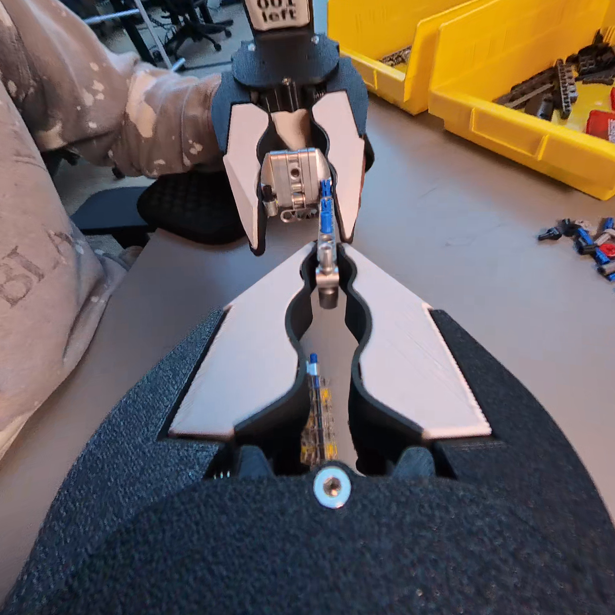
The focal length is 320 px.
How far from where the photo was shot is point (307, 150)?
16.0 cm

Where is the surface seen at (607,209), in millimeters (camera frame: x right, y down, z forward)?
(248, -81, 240)

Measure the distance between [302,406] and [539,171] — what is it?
13.36 inches

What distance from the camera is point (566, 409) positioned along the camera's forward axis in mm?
179

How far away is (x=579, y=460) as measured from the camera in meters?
0.058

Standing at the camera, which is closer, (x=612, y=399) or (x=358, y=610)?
(x=358, y=610)

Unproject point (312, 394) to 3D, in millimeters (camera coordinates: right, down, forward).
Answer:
(5, 54, 211)

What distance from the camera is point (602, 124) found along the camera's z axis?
269mm

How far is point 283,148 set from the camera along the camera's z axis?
0.228 meters

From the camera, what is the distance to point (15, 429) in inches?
9.84

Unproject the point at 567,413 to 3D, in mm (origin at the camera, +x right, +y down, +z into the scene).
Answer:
(149, 59, 177)

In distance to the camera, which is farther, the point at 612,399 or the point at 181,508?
the point at 612,399

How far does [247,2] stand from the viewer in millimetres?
187

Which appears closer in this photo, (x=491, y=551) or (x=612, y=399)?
(x=491, y=551)

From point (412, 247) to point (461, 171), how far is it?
115 millimetres

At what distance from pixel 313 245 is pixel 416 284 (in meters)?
0.146

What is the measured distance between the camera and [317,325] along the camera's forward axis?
25.3cm

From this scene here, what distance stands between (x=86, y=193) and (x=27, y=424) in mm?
2154

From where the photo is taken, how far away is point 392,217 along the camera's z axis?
297 mm

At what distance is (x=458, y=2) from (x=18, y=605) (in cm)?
74.3
